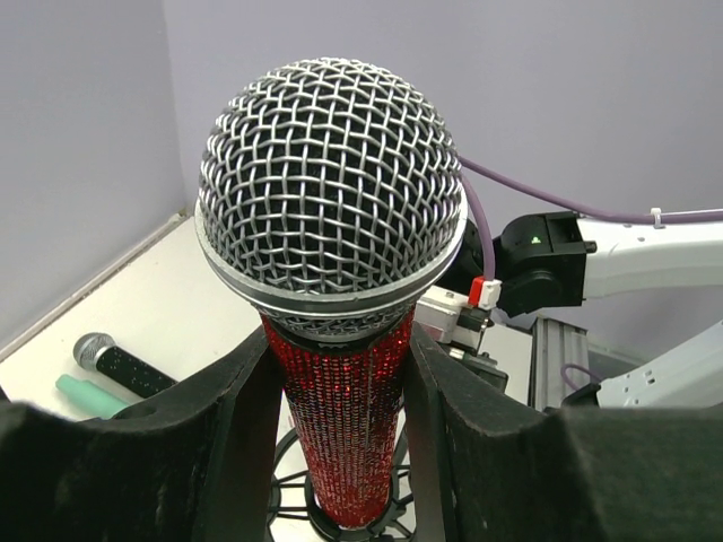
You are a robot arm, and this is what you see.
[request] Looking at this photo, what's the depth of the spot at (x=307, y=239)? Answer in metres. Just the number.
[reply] 0.069
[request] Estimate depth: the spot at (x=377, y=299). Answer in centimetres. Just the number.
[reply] 7.4
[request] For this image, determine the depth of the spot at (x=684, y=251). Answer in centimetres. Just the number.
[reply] 33.9
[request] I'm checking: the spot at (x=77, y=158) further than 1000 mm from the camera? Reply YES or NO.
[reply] NO
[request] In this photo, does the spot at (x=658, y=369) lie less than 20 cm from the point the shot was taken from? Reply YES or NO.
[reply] NO
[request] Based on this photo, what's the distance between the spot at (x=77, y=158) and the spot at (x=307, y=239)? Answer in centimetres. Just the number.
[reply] 72.0
